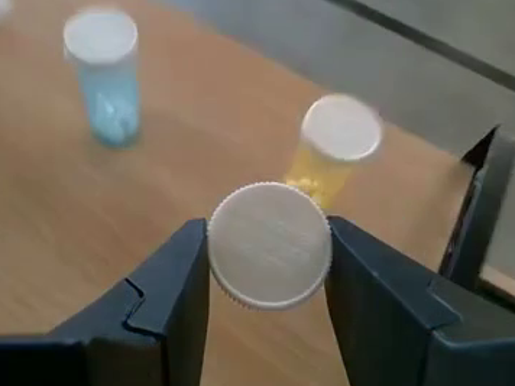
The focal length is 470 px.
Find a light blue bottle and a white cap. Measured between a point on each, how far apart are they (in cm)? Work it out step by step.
Light blue bottle: pixel (99, 32), depth ≈ 16.8 cm
White cap: pixel (269, 240), depth ≈ 9.6 cm
Difference across the image ≈ 8.3 cm
Depth difference = 16.8 − 9.6 = 7.2 cm
Straight-line distance = √(difference across the image² + depth difference²) = √(8.3² + 7.2²) = 11.0 cm
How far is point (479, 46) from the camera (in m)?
1.691
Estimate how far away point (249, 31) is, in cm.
160.3
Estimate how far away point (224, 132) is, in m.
0.229
